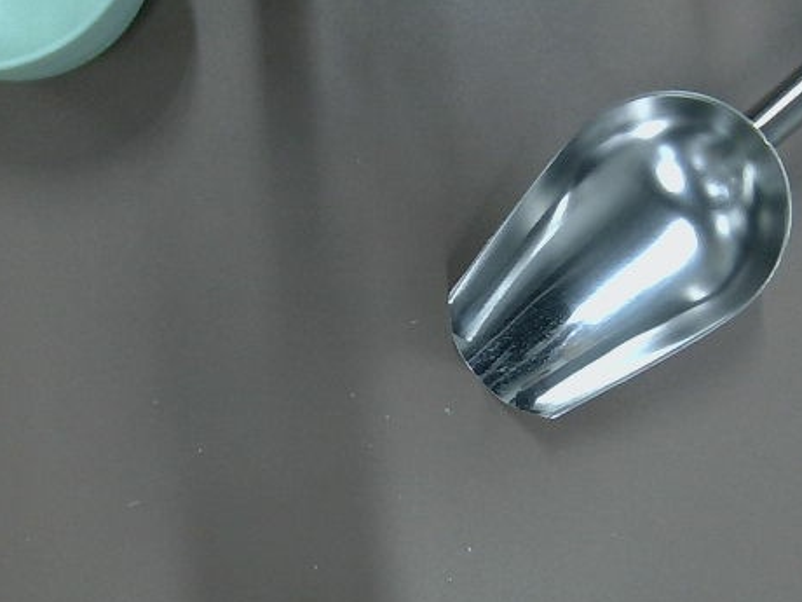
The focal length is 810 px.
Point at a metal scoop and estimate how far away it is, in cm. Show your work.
Position in the image: (651, 229)
Opposite edges: (644, 96), (787, 239)
Apparent size = sqrt((787 - 644)^2 + (239 - 96)^2) = 202 px
Actual size ≈ 8.1 cm
Depth = focal length * actual size / apparent size = 810 * 8.1 / 202 = 32.5 cm
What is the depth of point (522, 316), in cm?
34.5
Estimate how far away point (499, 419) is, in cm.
36.4
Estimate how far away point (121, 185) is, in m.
0.372
